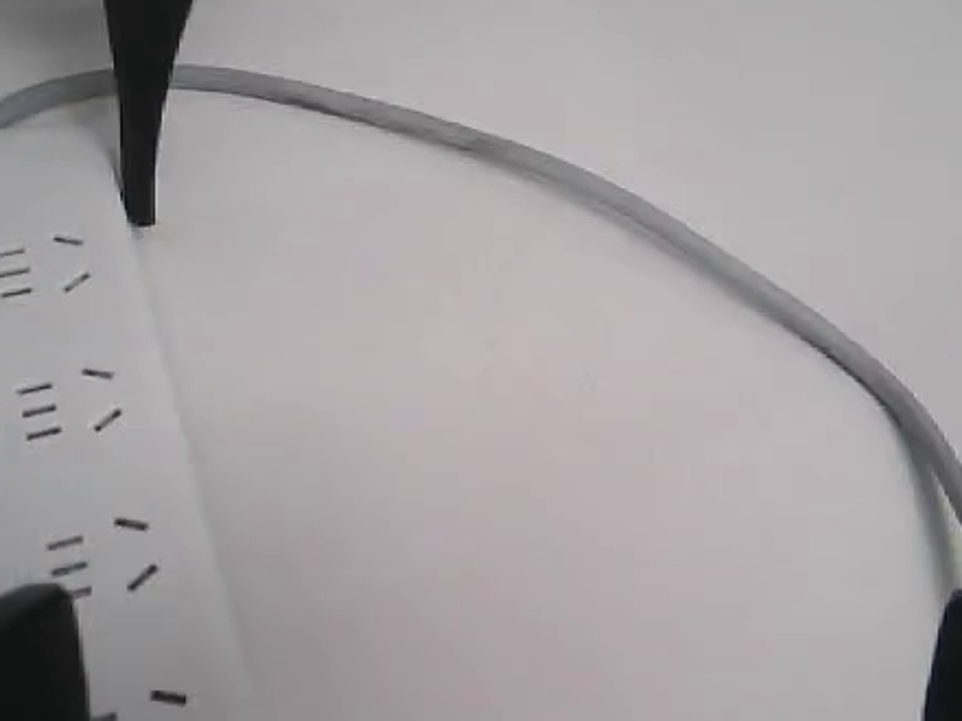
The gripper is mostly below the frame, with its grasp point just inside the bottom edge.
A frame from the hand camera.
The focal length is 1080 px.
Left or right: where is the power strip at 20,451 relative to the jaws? left
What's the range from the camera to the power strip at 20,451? 0.246 m
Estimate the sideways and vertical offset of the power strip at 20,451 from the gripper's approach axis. left by 0.107 m, down by 0.020 m
